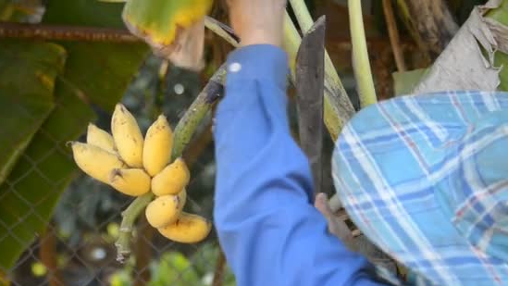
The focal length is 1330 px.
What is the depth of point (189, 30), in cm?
179.0
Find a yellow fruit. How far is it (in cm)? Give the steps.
Pixel: (127, 136)
Edge pixels: (117, 104), (136, 167)
Apparent size = sqrt((136 - 117)^2 + (167 - 104)^2) = 66 px
Physical size ≈ 9.9 cm
Depth = focal length * physical size / apparent size = 1330 * 9.9 / 66 = 199.5 cm
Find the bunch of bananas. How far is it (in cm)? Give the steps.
Pixel: (142, 172)
Edge pixels: (92, 124), (204, 237)
Apparent size = sqrt((204 - 92)^2 + (237 - 124)^2) = 159 px
Physical size ≈ 23.2 cm
Depth = focal length * physical size / apparent size = 1330 * 23.2 / 159 = 194.1 cm
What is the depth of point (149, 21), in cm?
180.2
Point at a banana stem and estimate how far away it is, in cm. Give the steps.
Pixel: (198, 111)
Edge pixels: (172, 159), (225, 67)
Apparent size = sqrt((225 - 172)^2 + (159 - 67)^2) = 106 px
Physical size ≈ 14.8 cm
Depth = focal length * physical size / apparent size = 1330 * 14.8 / 106 = 185.7 cm
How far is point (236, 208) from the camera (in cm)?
161.6
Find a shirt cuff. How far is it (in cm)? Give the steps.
Pixel: (257, 65)
Edge pixels: (227, 65), (288, 64)
Apparent size = sqrt((288 - 227)^2 + (65 - 64)^2) = 61 px
Physical size ≈ 7.8 cm
Depth = focal length * physical size / apparent size = 1330 * 7.8 / 61 = 170.1 cm
